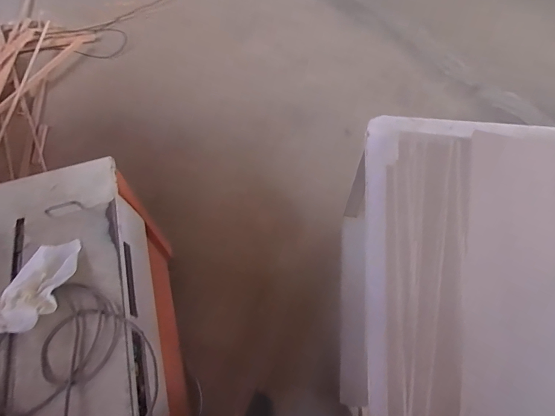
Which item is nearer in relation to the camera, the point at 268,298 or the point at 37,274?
the point at 37,274

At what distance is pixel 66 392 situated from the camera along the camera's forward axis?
0.709m

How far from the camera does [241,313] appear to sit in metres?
1.365

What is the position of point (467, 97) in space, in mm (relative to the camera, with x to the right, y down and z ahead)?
(1358, -793, 2529)

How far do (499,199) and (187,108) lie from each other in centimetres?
199.4

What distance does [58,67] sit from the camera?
220.7cm

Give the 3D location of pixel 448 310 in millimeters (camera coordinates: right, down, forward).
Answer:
(312, 187, 644)

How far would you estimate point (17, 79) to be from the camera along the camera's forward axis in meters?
2.142

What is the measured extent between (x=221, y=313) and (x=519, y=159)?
1080 mm

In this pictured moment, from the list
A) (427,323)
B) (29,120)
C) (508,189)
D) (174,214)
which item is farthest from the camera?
(174,214)

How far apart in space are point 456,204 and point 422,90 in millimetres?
2170

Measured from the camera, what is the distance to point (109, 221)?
0.913 meters

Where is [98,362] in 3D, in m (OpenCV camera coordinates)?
(-0.390, 0.336, 0.749)

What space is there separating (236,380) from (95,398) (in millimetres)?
700

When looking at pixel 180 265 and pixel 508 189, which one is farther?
pixel 180 265

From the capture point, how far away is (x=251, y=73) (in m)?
2.497

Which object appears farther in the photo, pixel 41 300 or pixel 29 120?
pixel 29 120

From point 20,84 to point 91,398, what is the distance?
2168 millimetres

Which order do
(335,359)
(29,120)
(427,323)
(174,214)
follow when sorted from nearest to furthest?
(427,323) → (335,359) → (29,120) → (174,214)

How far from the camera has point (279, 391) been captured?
1.287 m

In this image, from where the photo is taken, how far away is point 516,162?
83.1 centimetres

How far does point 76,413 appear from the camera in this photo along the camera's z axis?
0.697 m

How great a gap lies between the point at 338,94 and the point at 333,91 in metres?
0.043
